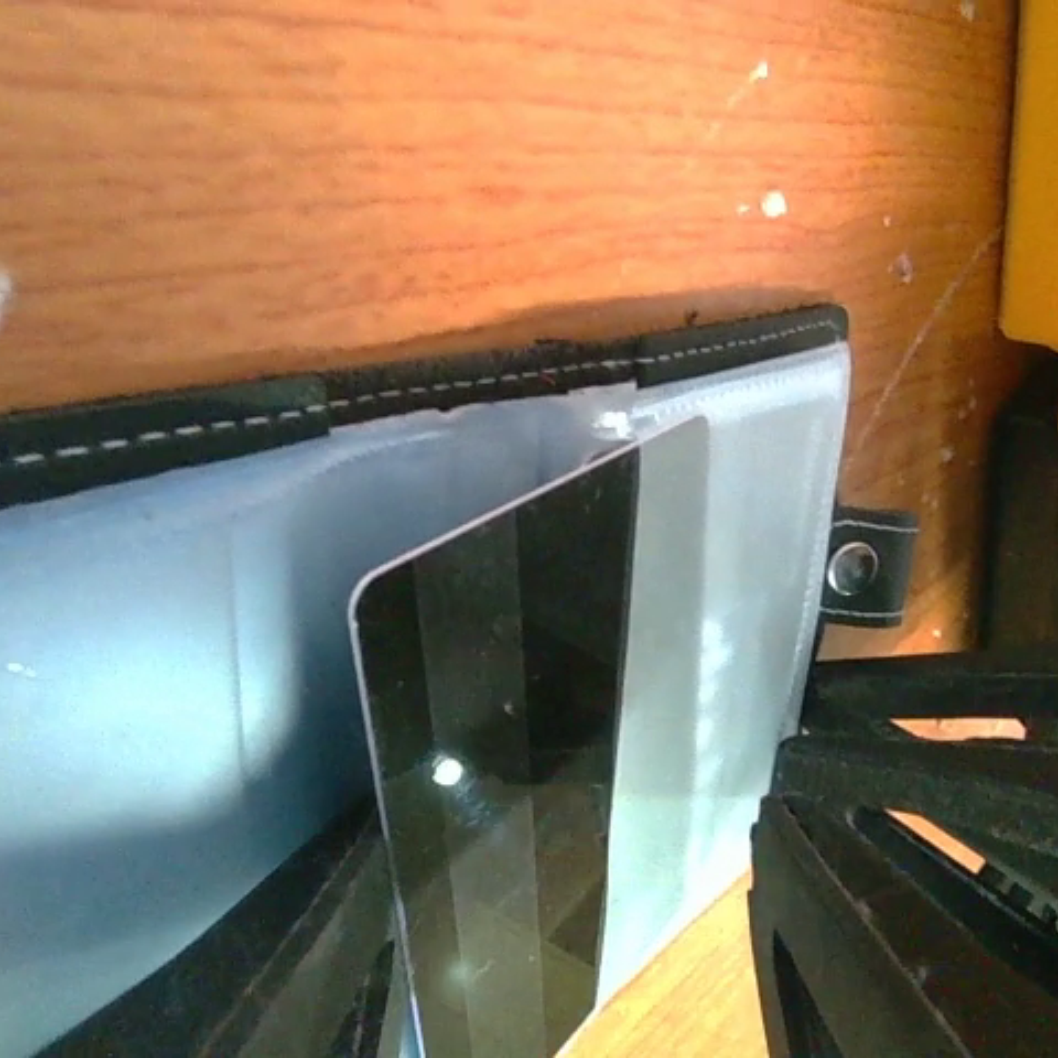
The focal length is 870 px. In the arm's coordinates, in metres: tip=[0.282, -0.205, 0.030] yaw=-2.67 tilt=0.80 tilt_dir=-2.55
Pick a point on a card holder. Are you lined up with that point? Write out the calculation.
Card holder: pixel (115, 706)
Where the gripper would land, going straight down: (537, 820)
Offset right in the picture ≈ -0.039 m
Offset up in the picture ≈ 0.030 m
Picture right, in the arm's axes = (cos(yaw), sin(yaw)) = (cos(-2.67), sin(-2.67)) = (-0.891, -0.454)
Picture up, in the arm's axes = (-sin(yaw), cos(yaw)) = (0.454, -0.891)
Move = offset right × picture right + offset up × picture up = -0.039 × (-0.891, -0.454) + 0.030 × (0.454, -0.891) = (0.048, -0.009) m
Goal = tip + move = (0.282, -0.205) + (0.048, -0.009) = (0.330, -0.214) m
Length of the move = √(0.048² + (-0.009)²) = 0.049 m
Lined up (within 0.02 m)? 0.049 ≥ 0.02, so no
